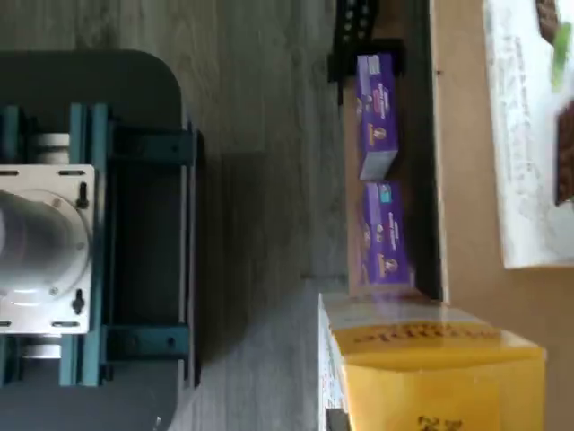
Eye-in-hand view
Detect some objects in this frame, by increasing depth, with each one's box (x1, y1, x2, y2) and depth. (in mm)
- white food box: [483, 0, 574, 268]; 236 mm
- purple box: [359, 182, 410, 285]; 730 mm
- purple box: [356, 54, 398, 181]; 759 mm

